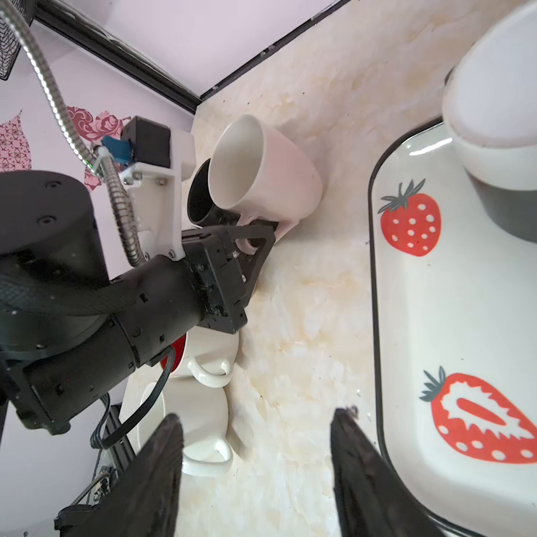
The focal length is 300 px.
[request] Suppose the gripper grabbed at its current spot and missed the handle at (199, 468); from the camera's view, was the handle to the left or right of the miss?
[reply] left
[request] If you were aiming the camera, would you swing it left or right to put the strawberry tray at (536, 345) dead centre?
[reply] right
